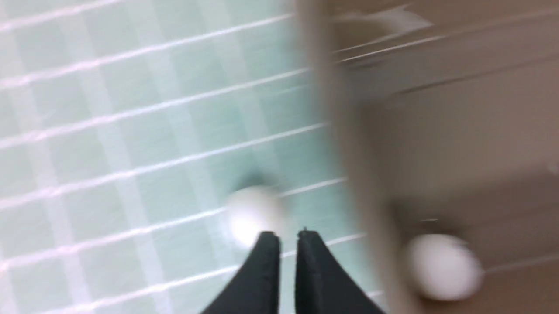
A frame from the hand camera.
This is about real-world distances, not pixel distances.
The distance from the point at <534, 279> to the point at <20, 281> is 32.7 centimeters.
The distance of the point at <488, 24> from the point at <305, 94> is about 13.4 centimeters.
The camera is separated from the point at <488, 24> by 27.1 centimeters.
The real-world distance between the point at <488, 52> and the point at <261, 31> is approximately 15.6 centimeters.
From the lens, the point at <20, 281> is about 25.1 centimeters away.
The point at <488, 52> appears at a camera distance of 27.2 centimeters.
